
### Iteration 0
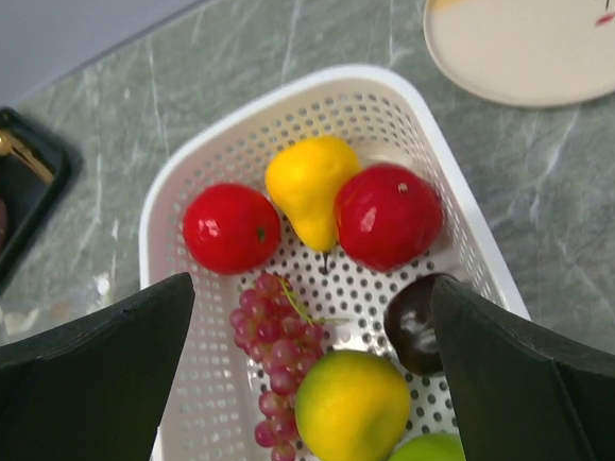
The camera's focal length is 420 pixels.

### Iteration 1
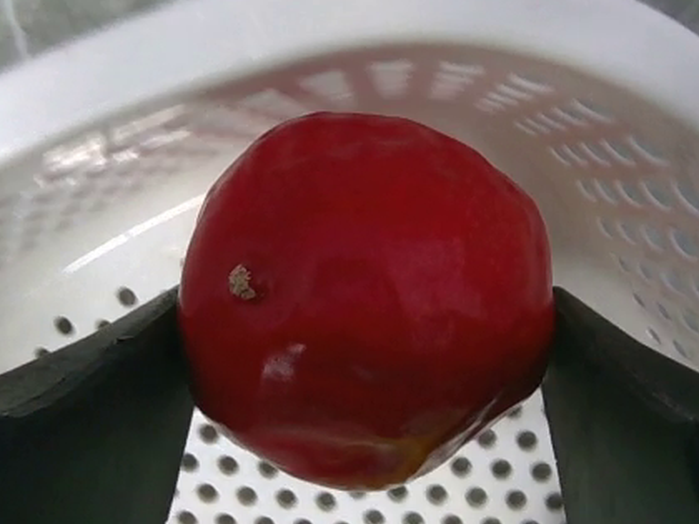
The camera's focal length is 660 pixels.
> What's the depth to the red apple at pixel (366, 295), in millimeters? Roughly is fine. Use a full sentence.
Relative to the camera, the red apple at pixel (366, 295) sits at a depth of 101 mm.
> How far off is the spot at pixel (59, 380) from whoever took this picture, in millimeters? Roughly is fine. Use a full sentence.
In this image, the depth of the spot at pixel (59, 380) is roughly 95 mm.
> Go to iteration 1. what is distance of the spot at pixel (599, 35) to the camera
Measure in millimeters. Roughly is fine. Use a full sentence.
Relative to the camera, the spot at pixel (599, 35) sits at a depth of 83 mm.
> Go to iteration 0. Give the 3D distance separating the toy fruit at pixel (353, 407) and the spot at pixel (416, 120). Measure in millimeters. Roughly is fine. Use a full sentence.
As the crow flies, the toy fruit at pixel (353, 407) to the spot at pixel (416, 120) is 182 mm.
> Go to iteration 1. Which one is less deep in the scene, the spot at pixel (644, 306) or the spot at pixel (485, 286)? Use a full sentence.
Of the spot at pixel (644, 306) and the spot at pixel (485, 286), the camera is closer to the spot at pixel (485, 286).
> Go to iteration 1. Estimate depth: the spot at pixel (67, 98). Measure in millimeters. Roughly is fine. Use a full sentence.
Seen from the camera, the spot at pixel (67, 98) lies at a depth of 92 mm.
